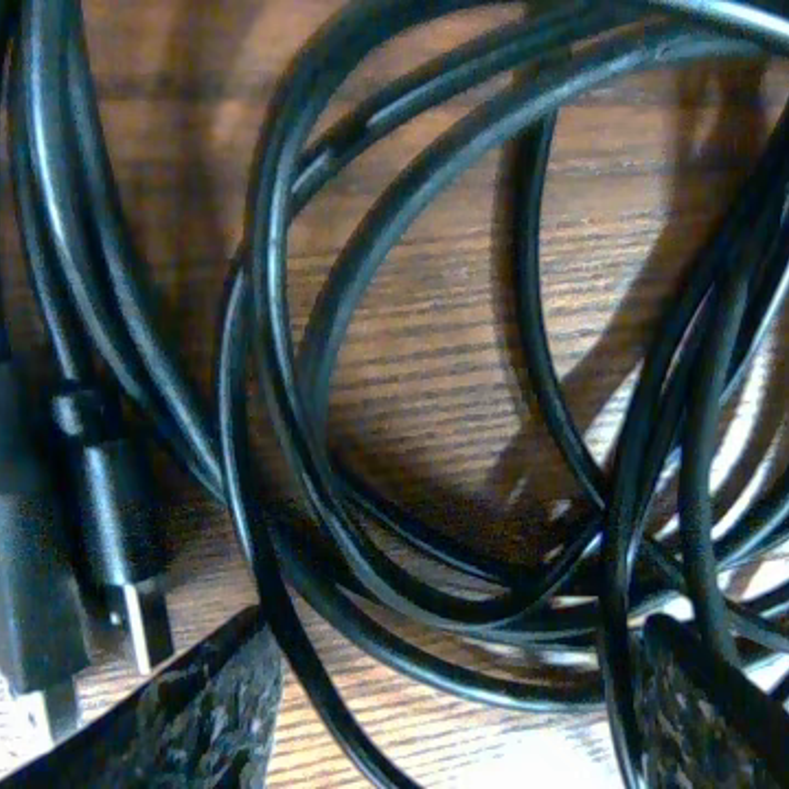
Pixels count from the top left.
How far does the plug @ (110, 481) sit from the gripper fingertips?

0.049 m

